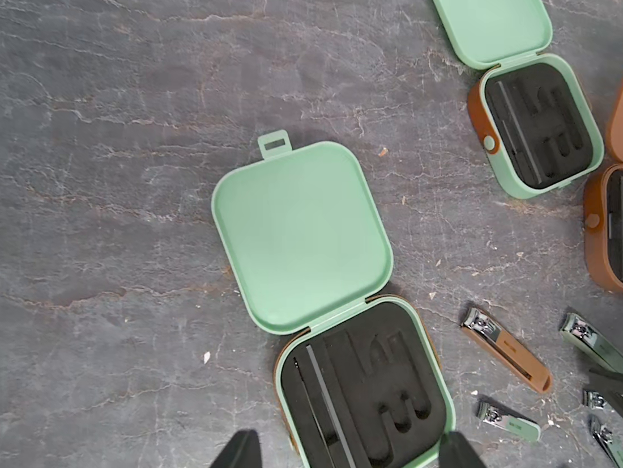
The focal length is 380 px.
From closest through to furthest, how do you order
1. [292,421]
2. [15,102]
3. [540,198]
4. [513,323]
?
[292,421]
[15,102]
[513,323]
[540,198]

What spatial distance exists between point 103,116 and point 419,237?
0.237 m

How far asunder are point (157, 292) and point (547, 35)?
38.2 cm

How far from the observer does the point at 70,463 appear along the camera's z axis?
0.752ft

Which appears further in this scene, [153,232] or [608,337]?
[608,337]

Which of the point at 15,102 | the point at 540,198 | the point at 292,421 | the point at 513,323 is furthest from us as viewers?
the point at 540,198

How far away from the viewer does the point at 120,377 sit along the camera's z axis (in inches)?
9.50

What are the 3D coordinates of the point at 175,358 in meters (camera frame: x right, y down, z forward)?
(-0.085, 0.074, 0.249)

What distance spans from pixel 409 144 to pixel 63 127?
9.60 inches

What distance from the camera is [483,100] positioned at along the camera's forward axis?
0.301 metres

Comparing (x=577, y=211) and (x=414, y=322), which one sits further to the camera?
(x=577, y=211)

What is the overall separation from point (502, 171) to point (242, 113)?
0.212m

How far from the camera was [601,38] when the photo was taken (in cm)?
36.5

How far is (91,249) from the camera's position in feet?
0.825

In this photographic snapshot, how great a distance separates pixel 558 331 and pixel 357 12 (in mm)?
300

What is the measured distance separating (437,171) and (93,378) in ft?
0.903

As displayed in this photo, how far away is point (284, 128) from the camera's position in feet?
0.948

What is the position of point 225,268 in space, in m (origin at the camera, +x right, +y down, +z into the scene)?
(-0.057, 0.022, 0.265)

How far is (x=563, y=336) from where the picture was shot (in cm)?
29.8

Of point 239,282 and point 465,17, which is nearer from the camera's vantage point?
point 239,282

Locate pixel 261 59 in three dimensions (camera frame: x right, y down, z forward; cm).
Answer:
(-3.7, -12.4, 29.5)

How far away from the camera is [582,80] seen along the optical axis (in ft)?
1.150

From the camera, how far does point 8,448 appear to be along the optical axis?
22.6 centimetres
